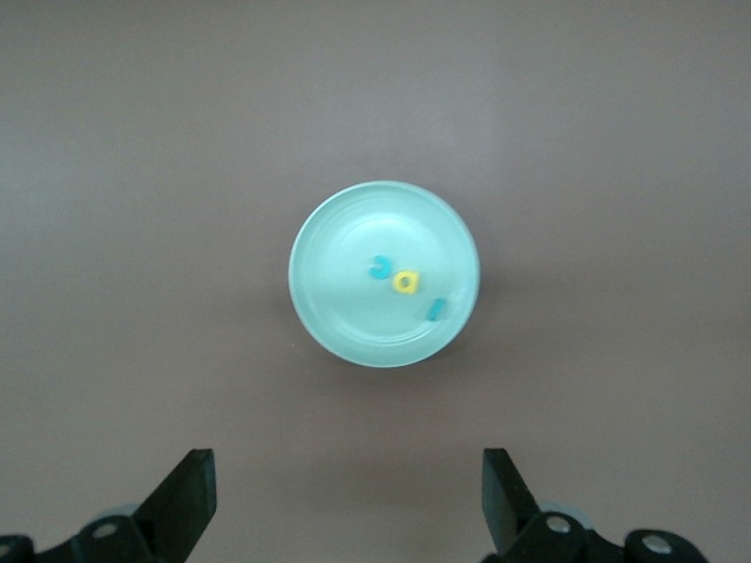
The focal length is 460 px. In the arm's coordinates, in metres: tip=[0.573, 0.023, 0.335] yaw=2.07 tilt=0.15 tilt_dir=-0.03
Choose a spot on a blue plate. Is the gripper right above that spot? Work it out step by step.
Blue plate: at (384, 263)
Going straight down, the gripper lands at: (393, 276)
Gap right in the picture ≈ -0.009 m
Gap up in the picture ≈ 0.015 m
Picture right, in the arm's axes = (cos(yaw), sin(yaw)) = (cos(2.07), sin(2.07)) = (-0.479, 0.878)
Picture up, in the arm's axes = (-sin(yaw), cos(yaw)) = (-0.878, -0.479)
Move = gap right * picture right + gap up * picture up = -0.009 * (-0.479, 0.878) + 0.015 * (-0.878, -0.479) = (-0.009, -0.015) m
New position = tip + move = (0.573, 0.023) + (-0.009, -0.015) = (0.564, 0.008) m
Distance to move = sqrt((-0.009)^2 + (-0.015)^2) = 0.017 m
Lined up (within 0.02 m)? 0.017 < 0.02, so yes
